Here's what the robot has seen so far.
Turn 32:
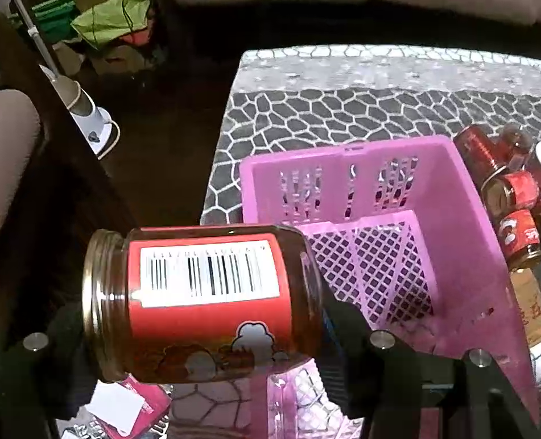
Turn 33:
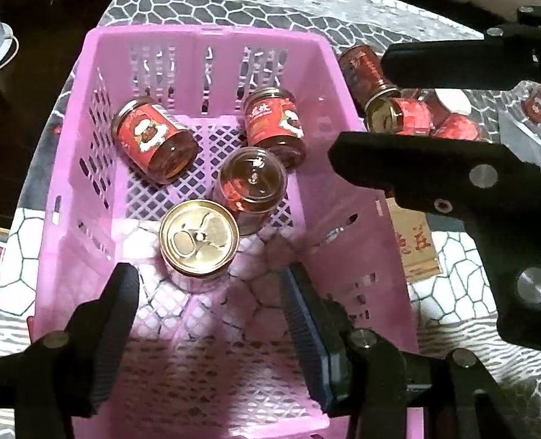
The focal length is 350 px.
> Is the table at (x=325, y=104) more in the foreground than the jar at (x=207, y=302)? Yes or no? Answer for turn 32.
no
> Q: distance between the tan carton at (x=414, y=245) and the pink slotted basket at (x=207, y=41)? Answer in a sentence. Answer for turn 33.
A string stretched from the tan carton at (x=414, y=245) to the pink slotted basket at (x=207, y=41) would measure 231 mm.
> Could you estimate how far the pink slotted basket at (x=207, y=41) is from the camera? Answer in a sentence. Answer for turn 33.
The photo places the pink slotted basket at (x=207, y=41) at a depth of 242 mm.
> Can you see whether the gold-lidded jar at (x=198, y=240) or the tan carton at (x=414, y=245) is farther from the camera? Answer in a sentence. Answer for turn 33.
Comparing the tan carton at (x=414, y=245) and the gold-lidded jar at (x=198, y=240), the more distant object is the tan carton.
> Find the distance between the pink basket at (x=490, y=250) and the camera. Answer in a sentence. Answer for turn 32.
The range from the camera to the pink basket at (x=490, y=250) is 220 mm.
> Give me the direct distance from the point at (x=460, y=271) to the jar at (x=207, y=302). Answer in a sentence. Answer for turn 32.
The vector from the point at (x=460, y=271) to the jar at (x=207, y=302) has a length of 251 mm.
